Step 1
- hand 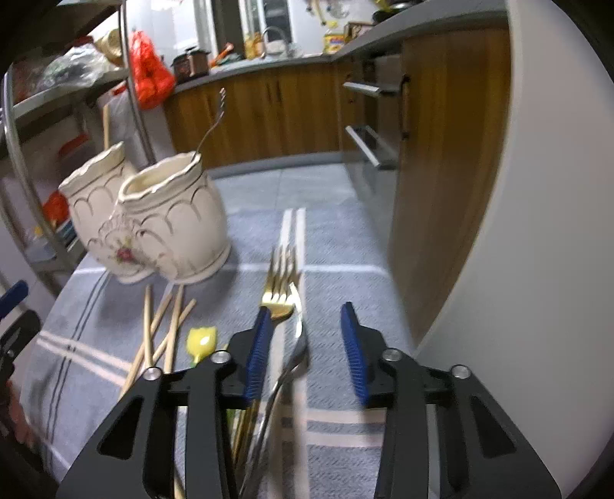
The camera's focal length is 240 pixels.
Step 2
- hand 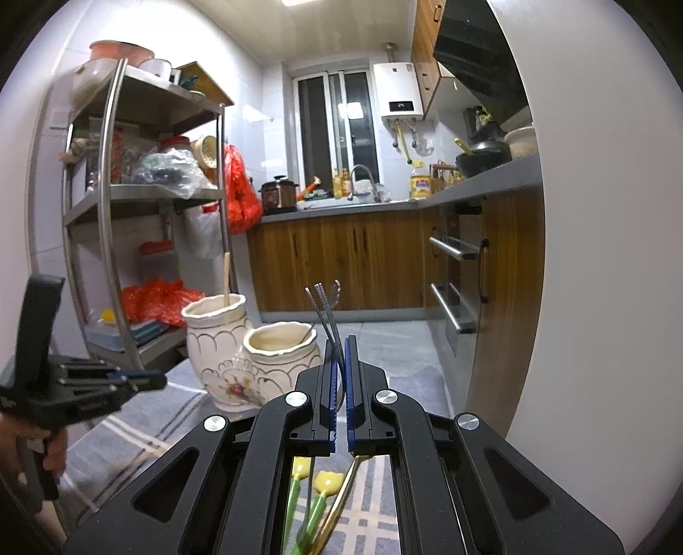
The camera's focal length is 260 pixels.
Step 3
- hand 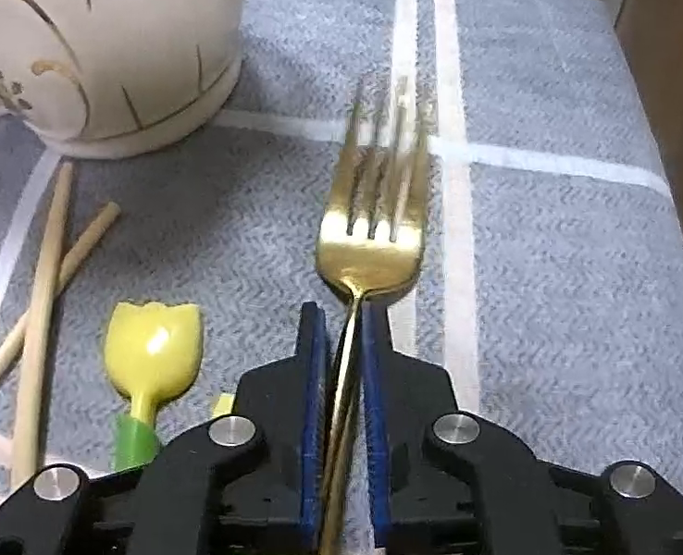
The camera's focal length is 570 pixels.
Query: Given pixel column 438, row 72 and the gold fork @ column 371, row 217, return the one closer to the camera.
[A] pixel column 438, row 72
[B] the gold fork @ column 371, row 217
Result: B
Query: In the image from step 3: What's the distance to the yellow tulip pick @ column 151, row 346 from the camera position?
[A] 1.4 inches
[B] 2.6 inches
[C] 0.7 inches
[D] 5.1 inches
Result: D
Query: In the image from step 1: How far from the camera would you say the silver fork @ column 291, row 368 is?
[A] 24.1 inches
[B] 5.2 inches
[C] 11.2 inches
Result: B
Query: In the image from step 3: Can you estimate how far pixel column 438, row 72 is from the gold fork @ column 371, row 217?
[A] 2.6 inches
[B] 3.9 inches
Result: A
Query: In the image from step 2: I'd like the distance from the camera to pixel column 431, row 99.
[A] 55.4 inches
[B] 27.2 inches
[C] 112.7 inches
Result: A
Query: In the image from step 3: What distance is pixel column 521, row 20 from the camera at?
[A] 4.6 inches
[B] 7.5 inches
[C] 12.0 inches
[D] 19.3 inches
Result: B
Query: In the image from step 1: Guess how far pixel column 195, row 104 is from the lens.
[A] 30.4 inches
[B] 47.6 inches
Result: B
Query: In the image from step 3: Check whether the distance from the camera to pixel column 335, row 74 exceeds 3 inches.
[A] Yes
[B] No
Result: A
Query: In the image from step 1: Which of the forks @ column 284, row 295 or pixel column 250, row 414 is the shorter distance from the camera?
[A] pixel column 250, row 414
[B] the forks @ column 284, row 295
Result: A
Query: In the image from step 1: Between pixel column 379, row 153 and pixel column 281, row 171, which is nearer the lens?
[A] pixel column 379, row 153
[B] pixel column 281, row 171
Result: A
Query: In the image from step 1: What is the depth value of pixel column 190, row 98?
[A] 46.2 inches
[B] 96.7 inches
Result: A
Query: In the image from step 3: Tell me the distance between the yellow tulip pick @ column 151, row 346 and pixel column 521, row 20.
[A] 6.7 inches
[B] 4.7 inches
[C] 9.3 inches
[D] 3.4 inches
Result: A
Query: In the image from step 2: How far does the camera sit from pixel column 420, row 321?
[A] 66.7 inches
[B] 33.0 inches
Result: A
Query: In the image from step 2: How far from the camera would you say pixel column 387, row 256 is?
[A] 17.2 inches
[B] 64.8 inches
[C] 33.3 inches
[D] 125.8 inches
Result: B
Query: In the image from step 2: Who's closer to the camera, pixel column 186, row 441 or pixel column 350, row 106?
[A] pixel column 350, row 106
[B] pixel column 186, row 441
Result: B
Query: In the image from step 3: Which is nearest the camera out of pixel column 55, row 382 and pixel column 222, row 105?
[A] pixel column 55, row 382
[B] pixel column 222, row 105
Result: A
